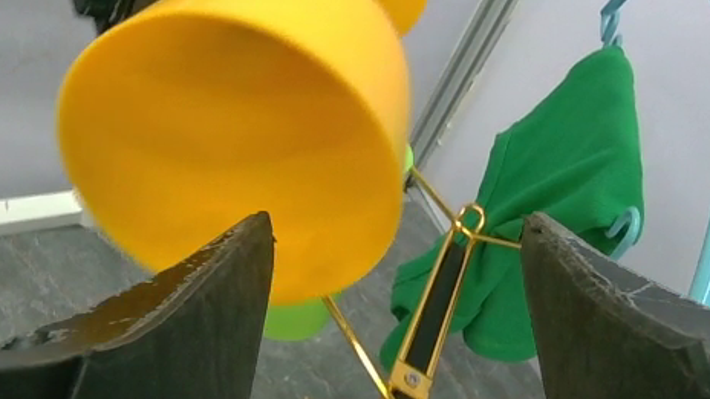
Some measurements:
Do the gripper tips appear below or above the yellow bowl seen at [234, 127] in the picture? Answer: The gripper tips appear below the yellow bowl seen at [234, 127] in the picture.
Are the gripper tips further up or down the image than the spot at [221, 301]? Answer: In the image, the gripper tips appear further up.
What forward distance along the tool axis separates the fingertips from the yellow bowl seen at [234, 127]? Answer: The along-axis distance from the fingertips to the yellow bowl seen at [234, 127] works out to 3.5 cm.
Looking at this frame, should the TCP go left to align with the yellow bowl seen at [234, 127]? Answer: yes
